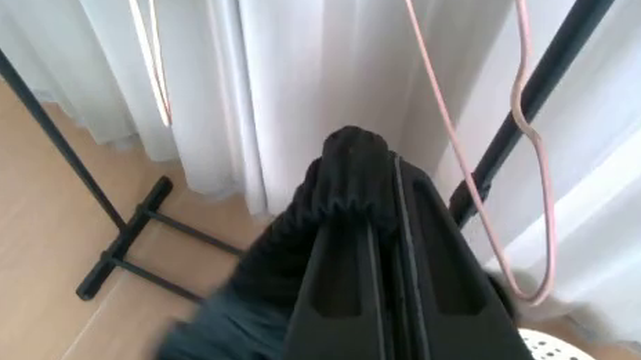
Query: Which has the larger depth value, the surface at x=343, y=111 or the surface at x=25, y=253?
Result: surface at x=25, y=253
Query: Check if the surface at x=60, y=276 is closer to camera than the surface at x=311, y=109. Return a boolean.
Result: False
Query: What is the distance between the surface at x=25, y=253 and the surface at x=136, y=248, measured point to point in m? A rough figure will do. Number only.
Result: 0.3
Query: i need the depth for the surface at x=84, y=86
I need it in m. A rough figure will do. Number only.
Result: 1.3
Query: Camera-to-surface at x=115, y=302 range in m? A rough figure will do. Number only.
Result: 1.2
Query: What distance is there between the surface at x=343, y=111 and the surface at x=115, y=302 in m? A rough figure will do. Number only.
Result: 0.8
